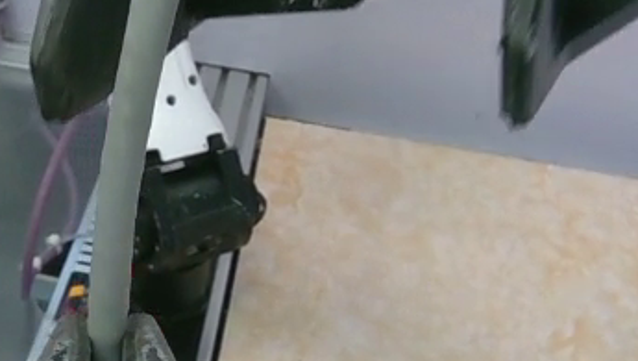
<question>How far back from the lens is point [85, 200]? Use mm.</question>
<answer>666 millimeters</answer>
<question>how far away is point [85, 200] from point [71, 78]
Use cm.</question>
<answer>55.3 centimeters</answer>
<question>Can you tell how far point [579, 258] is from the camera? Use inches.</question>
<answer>28.7 inches</answer>
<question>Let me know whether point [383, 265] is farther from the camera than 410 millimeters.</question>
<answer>yes</answer>
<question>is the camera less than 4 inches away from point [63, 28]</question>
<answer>no</answer>
